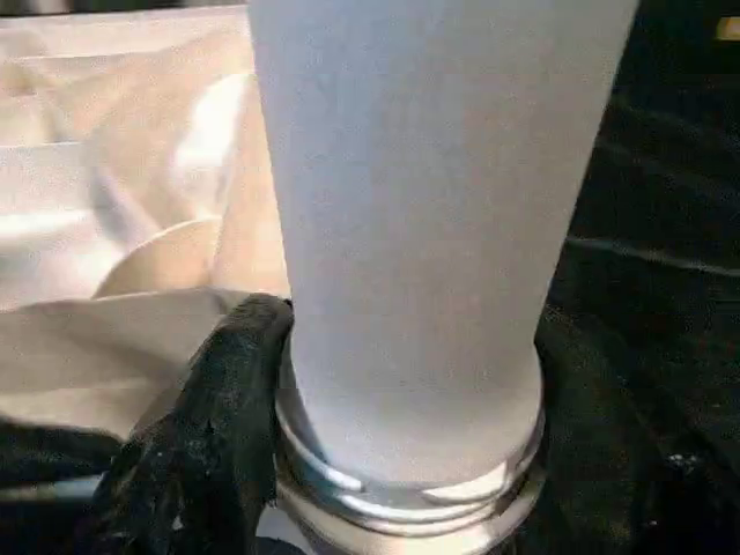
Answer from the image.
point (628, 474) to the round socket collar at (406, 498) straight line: 3.3 cm
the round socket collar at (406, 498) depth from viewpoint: 7.4 cm
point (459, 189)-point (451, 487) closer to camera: point (459, 189)
